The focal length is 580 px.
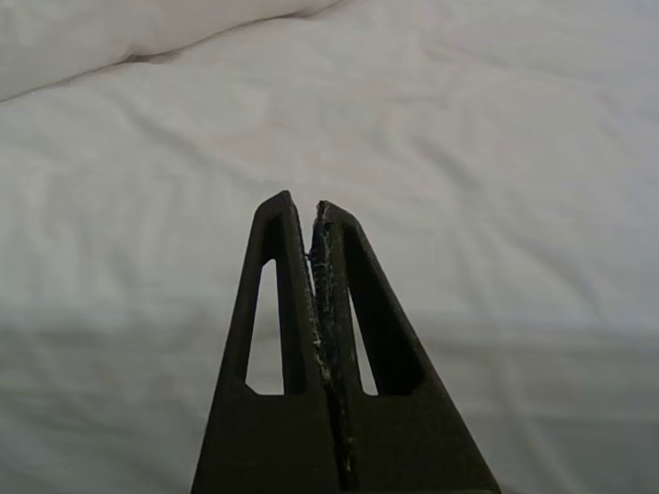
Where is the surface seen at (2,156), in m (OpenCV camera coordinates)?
(-0.259, -0.072, 0.428)

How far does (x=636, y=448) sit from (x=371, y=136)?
279 millimetres

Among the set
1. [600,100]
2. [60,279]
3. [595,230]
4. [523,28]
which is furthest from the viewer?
[523,28]

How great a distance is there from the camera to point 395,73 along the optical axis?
0.551 meters

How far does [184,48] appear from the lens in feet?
1.887

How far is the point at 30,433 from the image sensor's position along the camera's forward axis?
39.5 centimetres

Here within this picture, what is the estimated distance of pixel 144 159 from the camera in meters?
0.424

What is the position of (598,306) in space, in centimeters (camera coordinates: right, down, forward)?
(16.1, 3.6, 36.9)

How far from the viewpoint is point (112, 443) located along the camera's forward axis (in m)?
0.399

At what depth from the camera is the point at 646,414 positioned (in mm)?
380

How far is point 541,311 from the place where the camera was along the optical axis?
0.364m

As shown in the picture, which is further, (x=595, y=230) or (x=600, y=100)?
(x=600, y=100)

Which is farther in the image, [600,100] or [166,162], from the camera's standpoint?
[600,100]

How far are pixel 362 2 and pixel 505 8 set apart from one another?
0.162 m

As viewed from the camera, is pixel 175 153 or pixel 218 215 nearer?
pixel 218 215

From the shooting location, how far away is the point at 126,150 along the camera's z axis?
1.425ft

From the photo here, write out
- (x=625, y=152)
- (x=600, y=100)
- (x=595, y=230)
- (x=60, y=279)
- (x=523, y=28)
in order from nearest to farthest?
(x=60, y=279)
(x=595, y=230)
(x=625, y=152)
(x=600, y=100)
(x=523, y=28)

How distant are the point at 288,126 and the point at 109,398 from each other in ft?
0.823

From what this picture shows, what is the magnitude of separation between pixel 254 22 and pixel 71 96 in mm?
228

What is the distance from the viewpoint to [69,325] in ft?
1.154

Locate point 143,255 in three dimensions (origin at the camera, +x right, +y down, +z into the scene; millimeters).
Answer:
(-122, 6, 366)

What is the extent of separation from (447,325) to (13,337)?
276 millimetres

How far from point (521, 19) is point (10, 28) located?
0.517 meters
